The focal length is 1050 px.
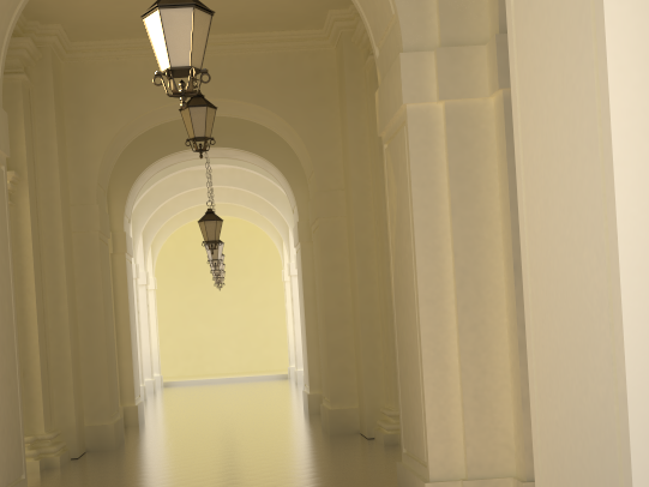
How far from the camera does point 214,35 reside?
56.6 feet

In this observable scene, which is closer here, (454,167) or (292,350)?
(454,167)

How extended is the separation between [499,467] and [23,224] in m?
9.00

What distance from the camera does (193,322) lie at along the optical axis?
4344cm

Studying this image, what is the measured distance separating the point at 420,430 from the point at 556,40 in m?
4.72

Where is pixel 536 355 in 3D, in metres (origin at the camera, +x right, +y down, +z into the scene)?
(1.11, 0.59, 5.51)

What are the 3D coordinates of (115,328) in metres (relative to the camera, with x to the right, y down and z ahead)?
(-4.28, 1.74, 21.32)

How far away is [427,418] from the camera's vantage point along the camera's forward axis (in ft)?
28.6

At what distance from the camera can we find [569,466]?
5051 millimetres

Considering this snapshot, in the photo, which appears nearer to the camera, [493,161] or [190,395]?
[493,161]

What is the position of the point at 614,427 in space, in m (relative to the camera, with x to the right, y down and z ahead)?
(1.22, 0.78, 4.44)

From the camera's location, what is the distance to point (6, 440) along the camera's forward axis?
8975 mm

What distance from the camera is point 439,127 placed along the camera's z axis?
8.94 m

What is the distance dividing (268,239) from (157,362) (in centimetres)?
852

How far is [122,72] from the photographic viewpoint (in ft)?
56.7

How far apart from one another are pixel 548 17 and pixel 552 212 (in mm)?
915

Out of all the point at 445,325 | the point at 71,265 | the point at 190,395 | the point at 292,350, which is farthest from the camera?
the point at 292,350

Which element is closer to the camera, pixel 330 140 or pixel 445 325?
pixel 445 325

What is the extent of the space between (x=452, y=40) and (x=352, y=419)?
9.37m

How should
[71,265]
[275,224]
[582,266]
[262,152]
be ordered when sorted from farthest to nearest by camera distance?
[275,224]
[262,152]
[71,265]
[582,266]

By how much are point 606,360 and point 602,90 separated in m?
1.12

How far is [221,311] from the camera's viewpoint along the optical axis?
43571 mm

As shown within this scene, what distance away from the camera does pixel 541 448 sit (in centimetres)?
549
